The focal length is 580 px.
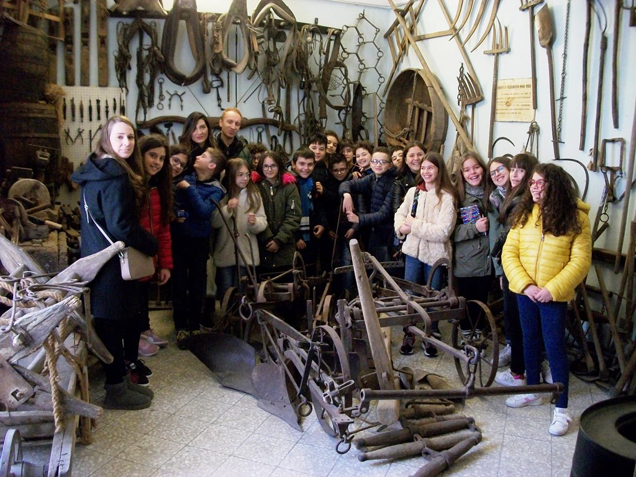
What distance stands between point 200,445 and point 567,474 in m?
1.82

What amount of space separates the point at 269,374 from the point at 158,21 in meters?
4.07

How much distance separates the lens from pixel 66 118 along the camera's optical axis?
5566mm

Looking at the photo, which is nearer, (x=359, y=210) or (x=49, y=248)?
(x=49, y=248)

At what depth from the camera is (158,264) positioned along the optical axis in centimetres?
395

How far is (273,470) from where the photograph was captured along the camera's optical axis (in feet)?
9.12

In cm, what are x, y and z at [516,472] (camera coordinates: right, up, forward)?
(95, -113, 279)

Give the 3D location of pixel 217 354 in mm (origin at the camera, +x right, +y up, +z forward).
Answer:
(-675, -780, 3902)

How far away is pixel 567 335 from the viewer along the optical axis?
13.8ft

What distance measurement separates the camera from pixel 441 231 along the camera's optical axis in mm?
4113

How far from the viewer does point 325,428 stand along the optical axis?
3.07 meters

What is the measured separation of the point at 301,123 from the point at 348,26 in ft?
4.27

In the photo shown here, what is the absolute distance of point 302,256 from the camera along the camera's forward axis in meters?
4.96

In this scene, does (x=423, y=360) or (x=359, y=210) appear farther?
(x=359, y=210)

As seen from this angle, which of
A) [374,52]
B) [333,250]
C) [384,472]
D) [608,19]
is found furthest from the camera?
[374,52]

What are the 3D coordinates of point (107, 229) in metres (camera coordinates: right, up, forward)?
(-1.13, 0.05, 3.12)

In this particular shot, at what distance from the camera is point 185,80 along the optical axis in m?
5.87

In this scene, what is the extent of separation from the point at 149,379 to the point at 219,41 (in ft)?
11.8

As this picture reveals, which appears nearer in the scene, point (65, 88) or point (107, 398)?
point (107, 398)

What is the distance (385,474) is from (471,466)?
0.44 m

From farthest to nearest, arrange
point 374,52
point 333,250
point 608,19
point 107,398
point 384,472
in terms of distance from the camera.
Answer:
1. point 374,52
2. point 333,250
3. point 608,19
4. point 107,398
5. point 384,472

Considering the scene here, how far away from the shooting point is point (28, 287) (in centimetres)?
279

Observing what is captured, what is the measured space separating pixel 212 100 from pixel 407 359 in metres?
3.53
